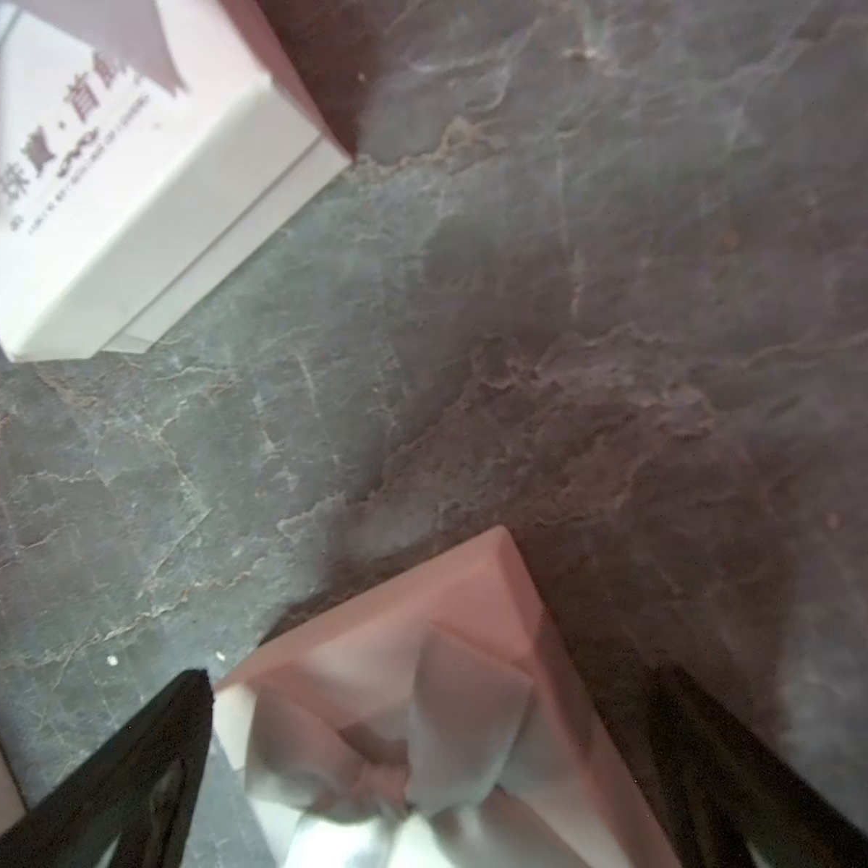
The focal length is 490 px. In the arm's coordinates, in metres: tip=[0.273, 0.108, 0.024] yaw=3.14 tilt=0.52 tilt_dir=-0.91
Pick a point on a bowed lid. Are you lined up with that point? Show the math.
Bowed lid: at (372, 660)
Spot straight below the gripper: (423, 702)
Gap right in the picture ≈ -0.008 m
Gap up in the picture ≈ 0.009 m
Picture right, in the arm's axes = (cos(yaw), sin(yaw)) = (cos(3.14), sin(3.14)) = (-1.000, 0.002)
Picture up, in the arm's axes = (-sin(yaw), cos(yaw)) = (-0.002, -1.000)
Move = gap right × picture right + gap up × picture up = -0.008 × (-1.000, 0.002) + 0.009 × (-0.002, -1.000) = (0.008, -0.009) m
Goal = tip + move = (0.273, 0.108) + (0.008, -0.009) = (0.281, 0.099) m
Distance to move = √(0.008² + (-0.009)²) = 0.012 m
Lined up (within 0.02 m)? 0.012 < 0.02, so yes
